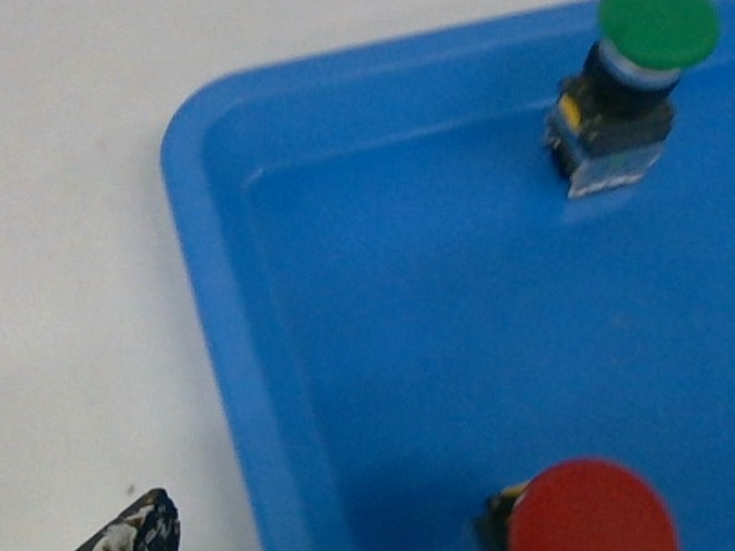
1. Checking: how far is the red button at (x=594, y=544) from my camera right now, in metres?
around 0.157 metres
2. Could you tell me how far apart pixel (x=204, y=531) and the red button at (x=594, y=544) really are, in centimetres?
around 12.7 centimetres
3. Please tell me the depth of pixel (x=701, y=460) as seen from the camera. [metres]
around 0.240 metres
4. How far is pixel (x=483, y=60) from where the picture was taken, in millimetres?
around 289 millimetres
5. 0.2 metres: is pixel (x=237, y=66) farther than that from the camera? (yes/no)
yes
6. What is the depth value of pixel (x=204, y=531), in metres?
around 0.230 metres
